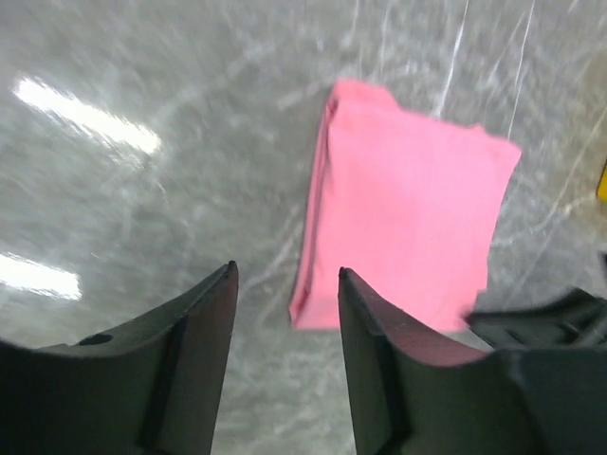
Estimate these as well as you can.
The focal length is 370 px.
- What's the z-distance of the point at x=125, y=286 from the camera (centimeters)? No need to be exact.
= 27
- How much distance lies between the point at x=277, y=56 and the point at x=60, y=305, point to point (centimeters)? No need to be exact.
= 25
- is the camera less than 40 cm away from the point at x=60, y=305
= yes
- Identify the one closer to the camera: the point at x=378, y=419 or the point at x=601, y=329.
= point at x=378, y=419
- Distance of the point at x=224, y=210 from camera < 20 cm?
= no
- Find the distance between the point at x=601, y=329 and the point at x=224, y=210. Use centimeters. No need to be exact.
= 35
